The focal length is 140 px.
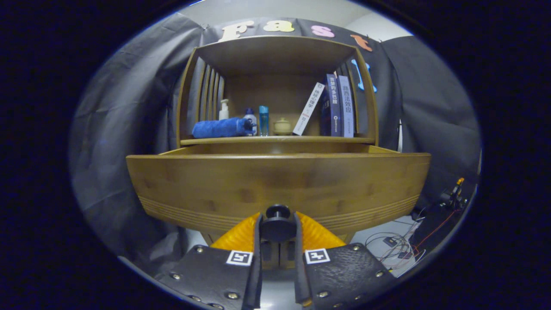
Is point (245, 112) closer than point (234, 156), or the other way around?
point (234, 156)

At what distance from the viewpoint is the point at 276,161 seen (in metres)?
0.142

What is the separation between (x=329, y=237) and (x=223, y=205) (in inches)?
4.94

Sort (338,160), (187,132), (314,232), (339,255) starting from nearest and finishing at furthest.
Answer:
(339,255), (314,232), (338,160), (187,132)

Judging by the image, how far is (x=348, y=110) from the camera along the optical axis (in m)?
0.386

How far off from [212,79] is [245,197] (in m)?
0.567

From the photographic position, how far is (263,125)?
56.0 cm

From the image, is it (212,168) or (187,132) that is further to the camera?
(187,132)

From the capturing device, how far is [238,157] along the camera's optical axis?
0.141 m

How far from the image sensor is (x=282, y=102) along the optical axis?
61.8 cm

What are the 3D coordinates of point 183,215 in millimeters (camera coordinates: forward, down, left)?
(159, 94, 143)

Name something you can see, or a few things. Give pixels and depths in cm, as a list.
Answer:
- white pump bottle [224, 109]: 51.7 cm
- white book [308, 108]: 46.4 cm
- slim blue tube [264, 120]: 55.2 cm
- small pale lidded jar [282, 125]: 53.8 cm
- bamboo cabinet [276, 85]: 60.0 cm

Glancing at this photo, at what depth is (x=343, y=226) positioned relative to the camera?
157mm

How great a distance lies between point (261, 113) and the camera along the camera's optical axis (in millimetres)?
541

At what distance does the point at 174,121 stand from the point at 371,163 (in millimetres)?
842

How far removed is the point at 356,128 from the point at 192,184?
470mm

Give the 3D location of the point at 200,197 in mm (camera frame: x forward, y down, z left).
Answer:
(153, 54, 99)

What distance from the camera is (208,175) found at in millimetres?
146
